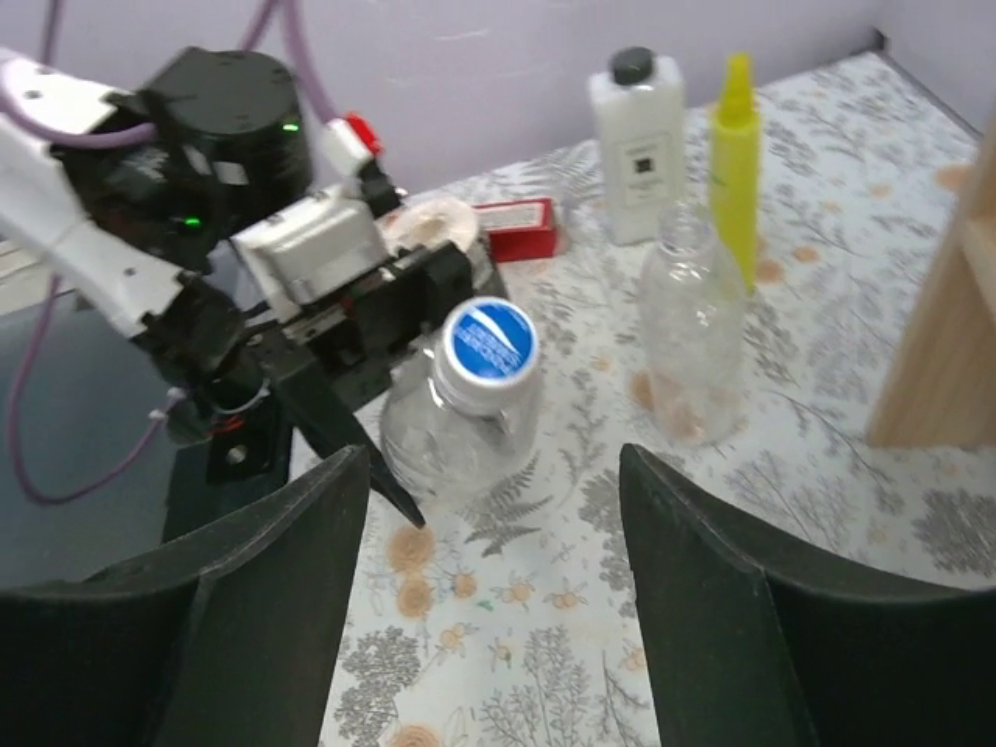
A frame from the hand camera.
<question>Determine if the white bottle at x=638, y=97 sits right or left of the cap at x=486, y=364 in the picture.</question>
<answer>Right.</answer>
<question>Can you tell me if the cap at x=486, y=364 is right or left of the yellow squeeze bottle at x=735, y=159 in this shot?</question>
<answer>Left.</answer>
<question>In the image, should the white bottle at x=638, y=97 move up or down to reach the cap at x=486, y=364?</question>
<answer>Down.</answer>
